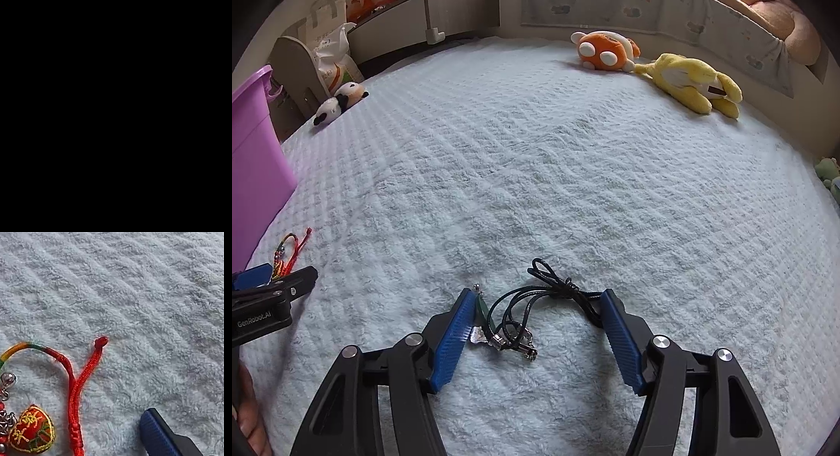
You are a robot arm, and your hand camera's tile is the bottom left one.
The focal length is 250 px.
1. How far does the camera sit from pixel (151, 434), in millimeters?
101 mm.
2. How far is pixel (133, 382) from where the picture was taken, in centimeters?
12.0 cm.
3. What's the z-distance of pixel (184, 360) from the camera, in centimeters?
13.1 cm.
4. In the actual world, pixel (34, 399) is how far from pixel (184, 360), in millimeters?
80 mm.
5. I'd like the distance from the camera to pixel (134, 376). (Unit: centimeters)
12.2 cm.
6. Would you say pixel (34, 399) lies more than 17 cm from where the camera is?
No.
